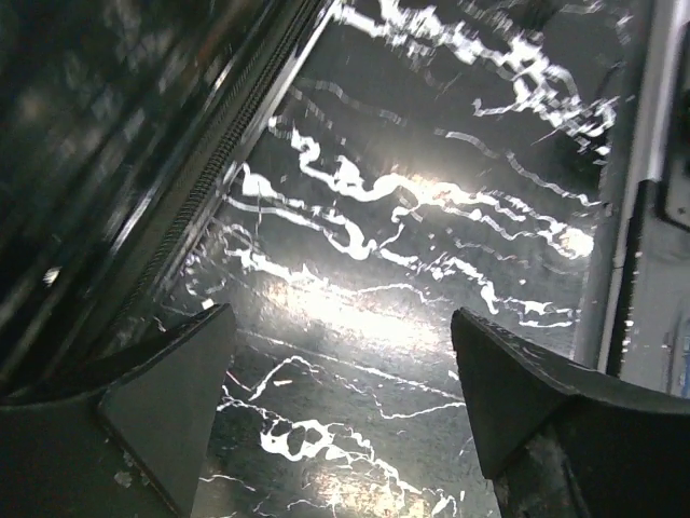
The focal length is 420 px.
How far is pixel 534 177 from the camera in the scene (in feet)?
1.06

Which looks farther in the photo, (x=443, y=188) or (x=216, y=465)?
(x=443, y=188)

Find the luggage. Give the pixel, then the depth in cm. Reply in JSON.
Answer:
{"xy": [130, 128], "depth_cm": 25.5}

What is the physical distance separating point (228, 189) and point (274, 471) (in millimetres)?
174

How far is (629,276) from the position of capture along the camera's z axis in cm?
33.3

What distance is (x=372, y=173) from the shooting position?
0.29 m

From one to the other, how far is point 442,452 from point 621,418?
24.1cm

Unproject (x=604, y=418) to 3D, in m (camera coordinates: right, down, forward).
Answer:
(0.039, 0.023, 0.063)

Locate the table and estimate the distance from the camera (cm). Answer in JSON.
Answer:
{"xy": [431, 215], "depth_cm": 29.6}

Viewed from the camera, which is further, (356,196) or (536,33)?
(536,33)

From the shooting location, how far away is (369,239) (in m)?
0.28

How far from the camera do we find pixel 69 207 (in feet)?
0.79

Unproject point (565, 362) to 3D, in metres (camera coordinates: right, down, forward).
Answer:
(0.050, 0.023, 0.096)

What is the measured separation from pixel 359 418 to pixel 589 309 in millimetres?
197

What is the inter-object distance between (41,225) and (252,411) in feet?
0.53

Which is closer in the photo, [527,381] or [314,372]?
[527,381]

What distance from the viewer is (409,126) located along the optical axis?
0.989ft

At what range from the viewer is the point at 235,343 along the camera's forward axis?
253 mm

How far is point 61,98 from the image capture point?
0.813 ft
